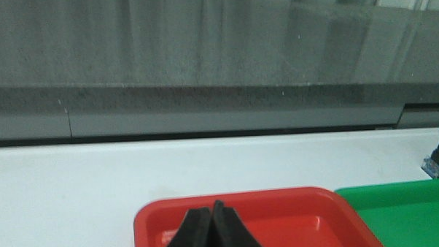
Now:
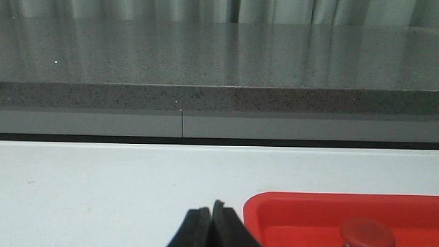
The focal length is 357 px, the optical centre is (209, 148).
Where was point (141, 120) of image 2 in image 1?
[21, 120]
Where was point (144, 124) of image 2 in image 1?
[26, 125]
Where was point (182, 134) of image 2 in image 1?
[71, 133]
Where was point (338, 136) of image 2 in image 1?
[224, 126]
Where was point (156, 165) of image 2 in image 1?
[43, 172]
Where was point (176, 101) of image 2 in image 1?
[59, 102]
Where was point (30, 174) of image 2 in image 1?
out of view
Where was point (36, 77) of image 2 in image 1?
out of view
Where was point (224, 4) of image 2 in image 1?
out of view
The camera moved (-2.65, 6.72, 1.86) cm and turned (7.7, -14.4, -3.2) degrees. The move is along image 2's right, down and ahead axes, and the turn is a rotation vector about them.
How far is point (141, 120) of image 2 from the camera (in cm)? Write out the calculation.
Match in image 1: (21, 120)
Lens distortion: small
Corrected for the turn = (21, 120) rotated by (-7.7, 14.4, 3.2) degrees = (125, 162)
Shift in y = 162 − 120 = 42 px
Pixels from centre = 162 − 148 = 14 px
Depth = (focal length × move down − pixels from centre × move ahead) ÷ shift = (357 × 6.72 − 14 × 1.86) ÷ 42 = (2399.04 − 26.04) ÷ 42 = 2373 ÷ 42 = 56.5 cm
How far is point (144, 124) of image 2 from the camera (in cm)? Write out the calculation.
Match in image 1: (26, 125)
Lens distortion: small
Corrected for the turn = (26, 125) rotated by (-7.7, 14.4, 3.2) degrees = (129, 166)
Shift in y = 166 − 124 = 42 px
Pixels from centre = 166 − 148 = 18 px
Depth = (focal length × move down − pixels from centre × move ahead) ÷ shift = (357 × 6.72 − 18 × 1.86) ÷ 42 = (2399.04 − 33.48) ÷ 42 = 2365.56 ÷ 42 = 56.3 cm
